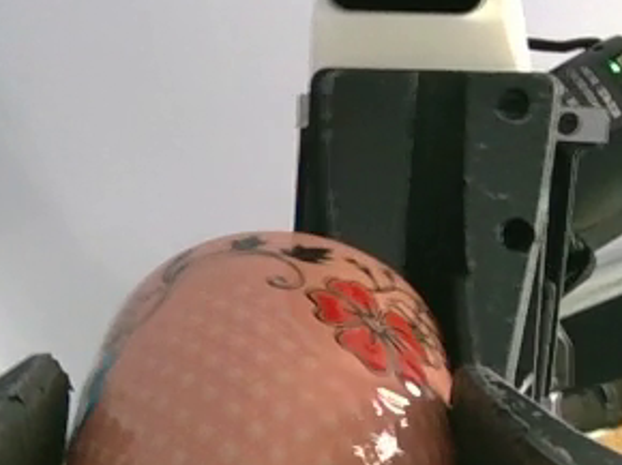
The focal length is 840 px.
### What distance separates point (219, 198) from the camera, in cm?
71

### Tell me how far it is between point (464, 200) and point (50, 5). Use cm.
47

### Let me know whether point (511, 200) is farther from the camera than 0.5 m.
No

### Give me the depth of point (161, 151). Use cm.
67

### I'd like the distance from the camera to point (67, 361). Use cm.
78

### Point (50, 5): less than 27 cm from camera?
No

